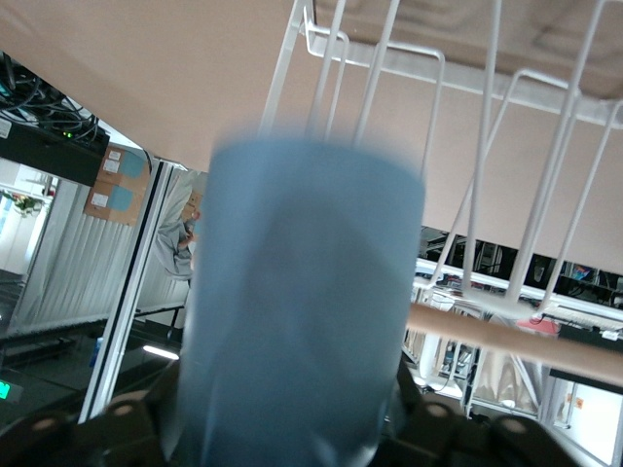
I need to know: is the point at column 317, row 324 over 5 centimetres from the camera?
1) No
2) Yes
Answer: 2) Yes
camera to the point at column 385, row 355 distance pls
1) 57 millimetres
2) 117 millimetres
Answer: 2) 117 millimetres
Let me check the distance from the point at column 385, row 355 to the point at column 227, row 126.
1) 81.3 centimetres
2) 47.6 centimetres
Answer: 2) 47.6 centimetres
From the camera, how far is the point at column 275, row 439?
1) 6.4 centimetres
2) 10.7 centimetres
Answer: 2) 10.7 centimetres
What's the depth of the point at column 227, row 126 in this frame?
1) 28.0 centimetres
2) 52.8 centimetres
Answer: 2) 52.8 centimetres
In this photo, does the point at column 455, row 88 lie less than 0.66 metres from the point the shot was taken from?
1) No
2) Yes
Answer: 2) Yes
